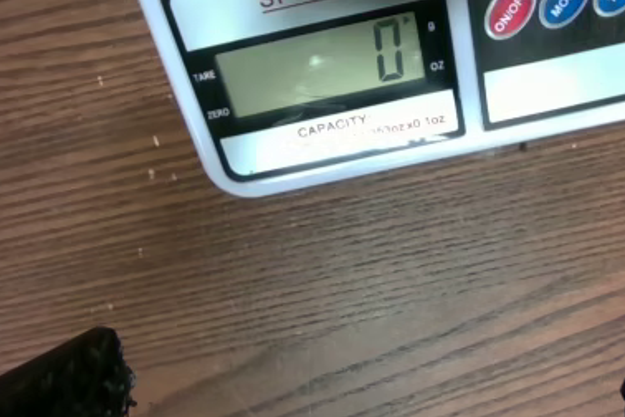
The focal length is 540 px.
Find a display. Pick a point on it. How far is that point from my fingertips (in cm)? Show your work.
Where the fingertips would meet: pixel (384, 361), depth ~ 9.5 cm
Display: pixel (310, 68), depth ~ 14.1 cm
Forward = object depth - fingertip depth = 14.1 - 9.5 = 4.6 cm
Right of the fingertips ~ -2.0 cm
Down from the fingertips ~ -6.1 cm
Distance = sqrt(forward**2 + right**2 + down**2) = sqrt(4.6**2 + (-2.0)**2 + (-6.1)**2) = 7.9 cm
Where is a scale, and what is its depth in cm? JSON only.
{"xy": [400, 25], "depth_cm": 13.8}
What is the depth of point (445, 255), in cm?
18.1
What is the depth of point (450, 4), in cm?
13.6
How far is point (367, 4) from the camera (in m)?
0.135
